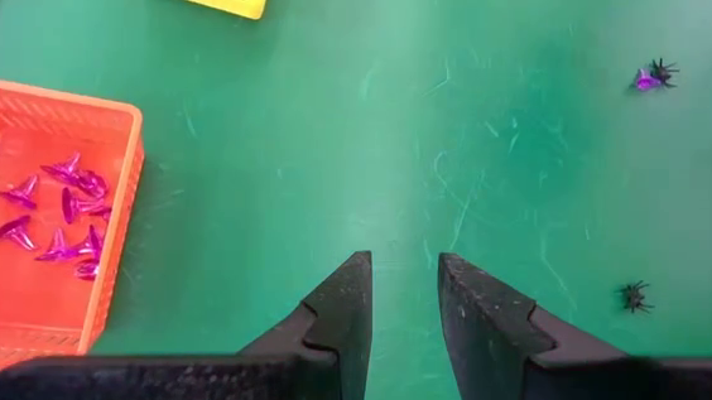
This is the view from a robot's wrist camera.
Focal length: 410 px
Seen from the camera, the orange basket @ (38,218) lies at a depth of 0.27 meters.
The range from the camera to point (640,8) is 0.41 meters.
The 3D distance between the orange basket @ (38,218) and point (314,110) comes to 0.20 meters.
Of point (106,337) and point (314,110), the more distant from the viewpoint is point (314,110).
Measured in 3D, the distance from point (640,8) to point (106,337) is 0.56 meters.
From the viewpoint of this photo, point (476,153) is 0.34 meters away.
